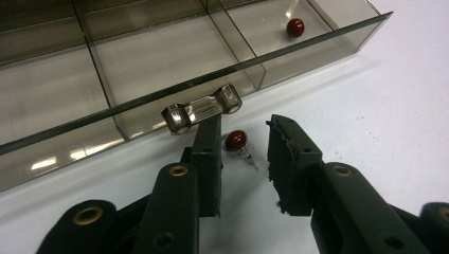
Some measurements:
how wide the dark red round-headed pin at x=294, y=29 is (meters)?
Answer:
approximately 0.011m
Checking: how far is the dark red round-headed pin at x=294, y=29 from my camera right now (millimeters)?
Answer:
approximately 144mm
